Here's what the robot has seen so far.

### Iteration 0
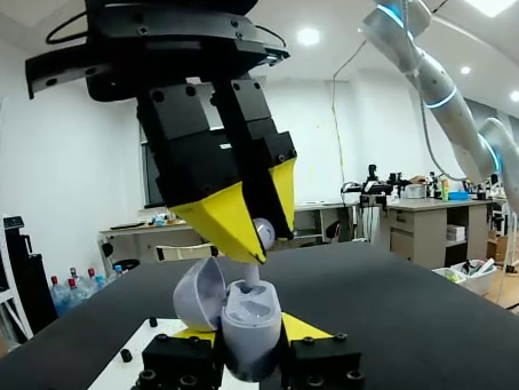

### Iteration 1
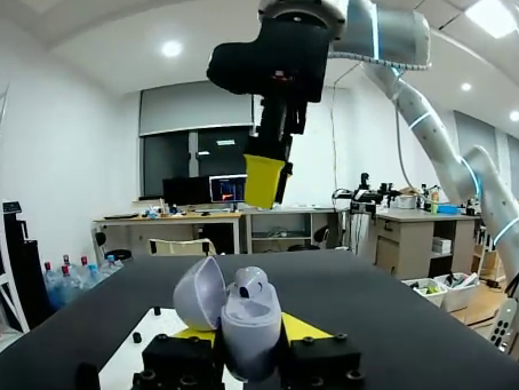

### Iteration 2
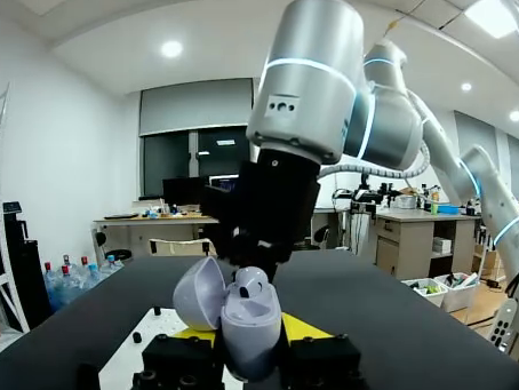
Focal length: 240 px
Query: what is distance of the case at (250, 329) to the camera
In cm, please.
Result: Approximately 8.2 centimetres.
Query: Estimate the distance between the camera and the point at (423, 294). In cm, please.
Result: The depth is 125.6 centimetres.
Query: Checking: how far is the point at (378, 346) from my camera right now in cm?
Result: The depth is 22.6 centimetres.
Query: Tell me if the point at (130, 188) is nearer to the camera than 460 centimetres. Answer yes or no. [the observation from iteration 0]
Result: yes
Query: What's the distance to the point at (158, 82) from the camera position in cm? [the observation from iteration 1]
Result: Around 277.4 centimetres.
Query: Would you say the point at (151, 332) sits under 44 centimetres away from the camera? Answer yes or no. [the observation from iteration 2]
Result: yes
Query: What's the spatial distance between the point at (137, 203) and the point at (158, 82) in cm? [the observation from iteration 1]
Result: The distance is about 165.4 centimetres.
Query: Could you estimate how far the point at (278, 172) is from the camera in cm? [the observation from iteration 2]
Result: Estimated at 20.6 centimetres.
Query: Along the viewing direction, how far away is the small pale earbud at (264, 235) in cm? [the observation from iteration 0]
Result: It's about 10.0 centimetres away.
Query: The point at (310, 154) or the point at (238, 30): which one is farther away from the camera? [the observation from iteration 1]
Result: The point at (310, 154) is further away.
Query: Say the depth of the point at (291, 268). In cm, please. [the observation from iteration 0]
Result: I'd estimate 49.0 centimetres.
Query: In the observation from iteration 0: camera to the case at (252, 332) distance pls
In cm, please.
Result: The camera is 7.2 centimetres from the case at (252, 332).
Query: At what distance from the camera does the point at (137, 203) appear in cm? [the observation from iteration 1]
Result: It's about 289.0 centimetres away.
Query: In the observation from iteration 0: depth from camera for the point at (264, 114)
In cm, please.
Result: 10.8 centimetres from the camera.
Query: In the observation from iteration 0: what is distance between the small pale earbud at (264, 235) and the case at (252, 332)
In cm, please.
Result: Best guess: 4.1 centimetres.
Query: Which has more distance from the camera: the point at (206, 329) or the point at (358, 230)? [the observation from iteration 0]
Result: The point at (358, 230), I'd say.
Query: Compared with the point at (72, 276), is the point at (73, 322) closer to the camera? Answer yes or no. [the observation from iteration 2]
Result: yes
